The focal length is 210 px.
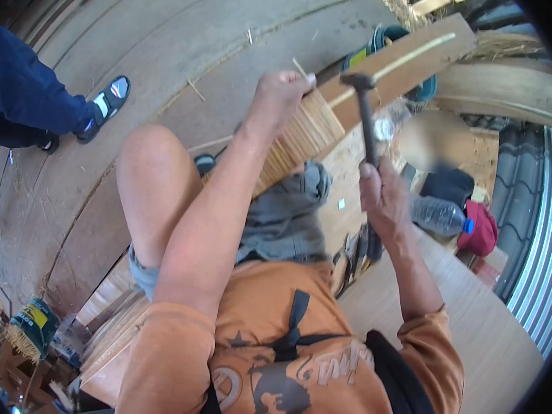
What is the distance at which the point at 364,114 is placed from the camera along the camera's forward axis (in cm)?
19.9

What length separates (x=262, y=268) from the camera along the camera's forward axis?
0.313m

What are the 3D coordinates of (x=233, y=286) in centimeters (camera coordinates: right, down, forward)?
(-5.8, 11.1, 27.5)

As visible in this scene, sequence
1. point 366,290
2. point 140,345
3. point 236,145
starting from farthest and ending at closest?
point 366,290 → point 236,145 → point 140,345

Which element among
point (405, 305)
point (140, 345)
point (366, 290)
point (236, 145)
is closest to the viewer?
point (140, 345)

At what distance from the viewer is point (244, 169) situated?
23.1cm

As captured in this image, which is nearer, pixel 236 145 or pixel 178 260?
pixel 178 260

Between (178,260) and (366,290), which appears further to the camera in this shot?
(366,290)

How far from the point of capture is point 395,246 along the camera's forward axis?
0.807ft

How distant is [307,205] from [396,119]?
1.427 feet

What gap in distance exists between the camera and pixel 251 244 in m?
0.330

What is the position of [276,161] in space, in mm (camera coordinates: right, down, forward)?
(1, -67, 311)

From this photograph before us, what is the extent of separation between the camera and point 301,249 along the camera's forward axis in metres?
0.335

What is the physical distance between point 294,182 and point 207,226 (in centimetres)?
16.6

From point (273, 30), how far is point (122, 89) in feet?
2.061

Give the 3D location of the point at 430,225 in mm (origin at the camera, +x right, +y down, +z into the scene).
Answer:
(384, 46, 421)

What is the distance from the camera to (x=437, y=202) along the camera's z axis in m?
0.391

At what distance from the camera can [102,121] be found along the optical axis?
51.4cm

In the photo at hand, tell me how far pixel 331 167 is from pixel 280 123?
0.285 metres

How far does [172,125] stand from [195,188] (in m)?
0.504

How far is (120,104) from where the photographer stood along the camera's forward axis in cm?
53.0

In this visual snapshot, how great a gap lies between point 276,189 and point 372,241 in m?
0.175
